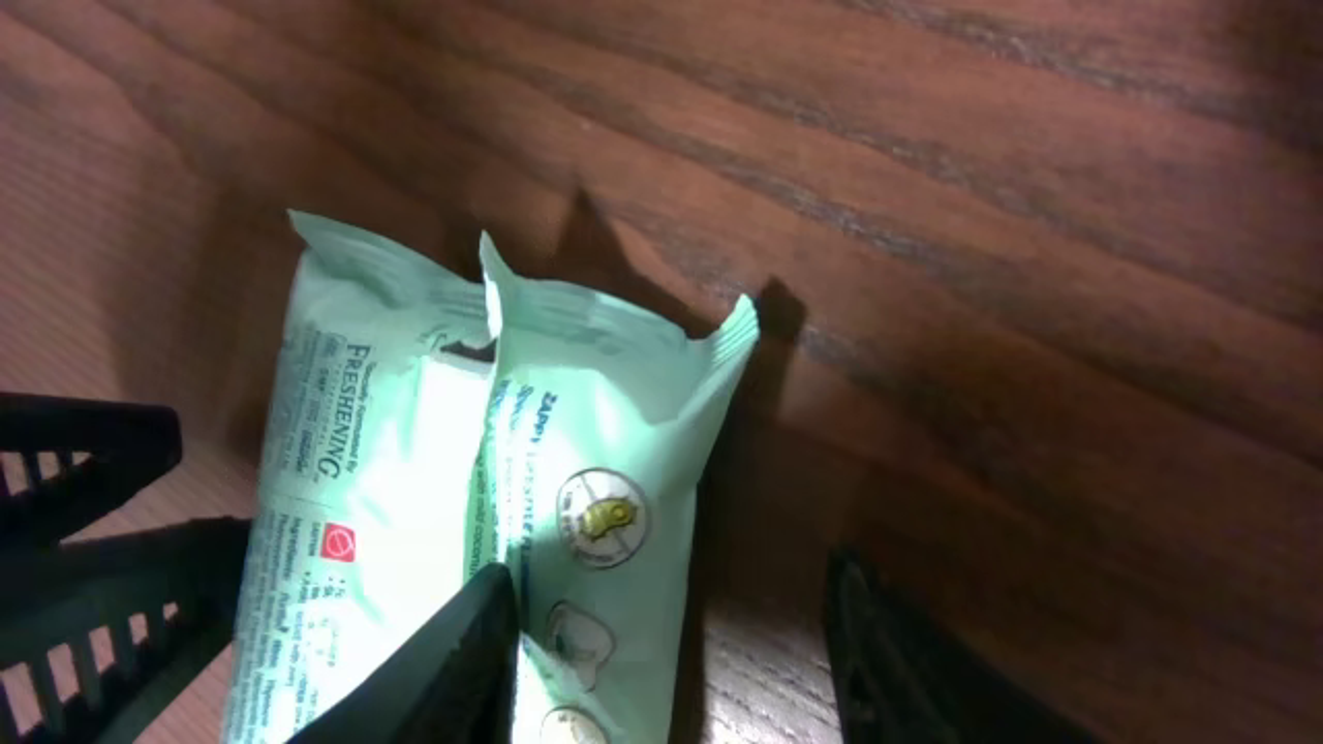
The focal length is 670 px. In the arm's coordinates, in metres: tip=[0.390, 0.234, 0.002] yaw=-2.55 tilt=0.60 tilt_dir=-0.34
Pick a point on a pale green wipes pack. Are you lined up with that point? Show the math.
Pale green wipes pack: at (612, 391)
Going straight down, the gripper lands at: (653, 615)
Offset right in the picture ≈ -0.003 m
Offset up in the picture ≈ 0.032 m
Picture right, in the arm's axes = (cos(yaw), sin(yaw)) = (cos(-2.55), sin(-2.55)) = (-0.830, -0.558)
Picture up, in the arm's axes = (-sin(yaw), cos(yaw)) = (0.558, -0.830)
Move = offset right * picture right + offset up * picture up = -0.003 * (-0.830, -0.558) + 0.032 * (0.558, -0.830) = (0.020, -0.025) m
Target = tip + move = (0.390, 0.234) + (0.020, -0.025) = (0.410, 0.209) m
Distance to move = sqrt(0.020^2 + (-0.025)^2) = 0.032 m
Lined up (within 0.02 m)? 0.032 >= 0.02, so no
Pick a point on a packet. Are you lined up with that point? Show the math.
Packet: at (383, 379)
Going straight down, the gripper lands at: (653, 615)
Offset right in the picture ≈ -0.036 m
Offset up in the picture ≈ 0.034 m
Picture right, in the arm's axes = (cos(yaw), sin(yaw)) = (cos(-2.55), sin(-2.55)) = (-0.830, -0.558)
Picture up, in the arm's axes = (-sin(yaw), cos(yaw)) = (0.558, -0.830)
Move = offset right * picture right + offset up * picture up = -0.036 * (-0.830, -0.558) + 0.034 * (0.558, -0.830) = (0.049, -0.008) m
Target = tip + move = (0.390, 0.234) + (0.049, -0.008) = (0.439, 0.226) m
Distance to move = sqrt(0.049^2 + (-0.008)^2) = 0.050 m
Lined up (within 0.02 m)? 0.050 >= 0.02, so no
